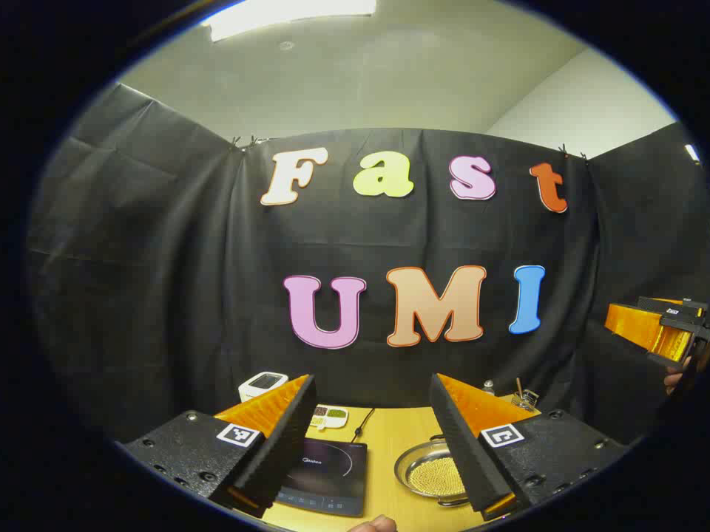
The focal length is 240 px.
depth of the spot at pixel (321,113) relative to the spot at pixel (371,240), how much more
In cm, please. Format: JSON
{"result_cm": 65.1}
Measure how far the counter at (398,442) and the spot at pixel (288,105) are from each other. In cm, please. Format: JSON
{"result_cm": 227.7}
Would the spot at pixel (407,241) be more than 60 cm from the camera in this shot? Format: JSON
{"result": true}
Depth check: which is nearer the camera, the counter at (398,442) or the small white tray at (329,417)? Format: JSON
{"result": "counter"}
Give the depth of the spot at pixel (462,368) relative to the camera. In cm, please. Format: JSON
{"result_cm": 71.2}
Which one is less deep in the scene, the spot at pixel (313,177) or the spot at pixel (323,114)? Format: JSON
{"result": "spot at pixel (313,177)"}
